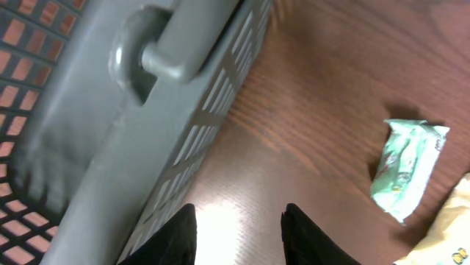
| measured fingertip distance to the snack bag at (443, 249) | 288 mm |
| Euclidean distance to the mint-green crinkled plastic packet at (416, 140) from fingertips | 261 mm |
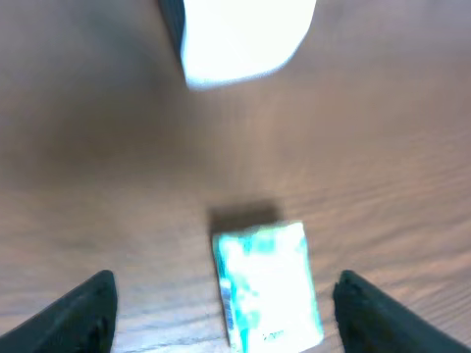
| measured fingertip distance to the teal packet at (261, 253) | 95 mm |
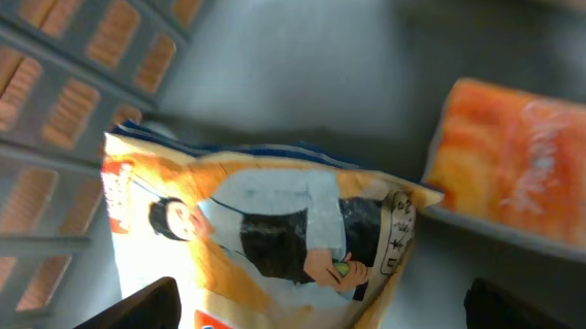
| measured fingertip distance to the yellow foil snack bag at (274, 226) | 24 mm |
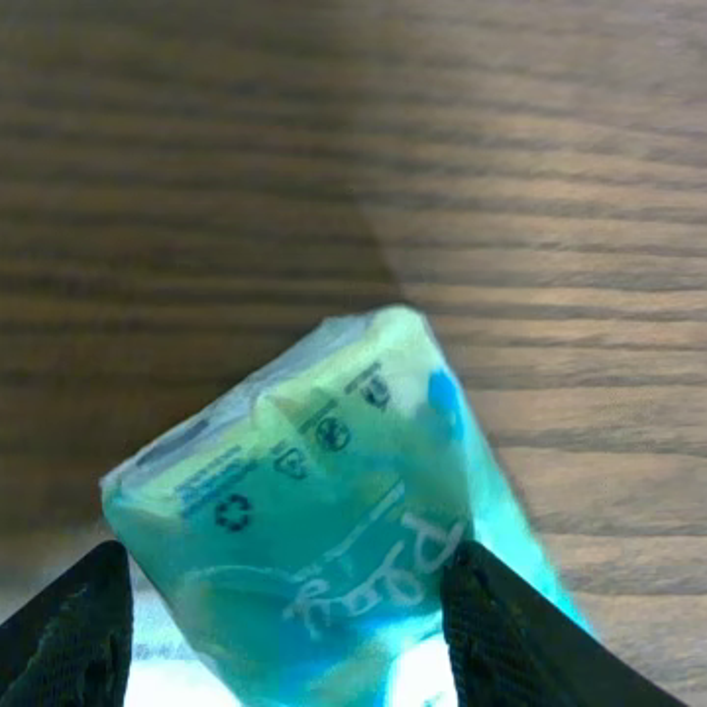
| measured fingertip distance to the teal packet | 17 mm |
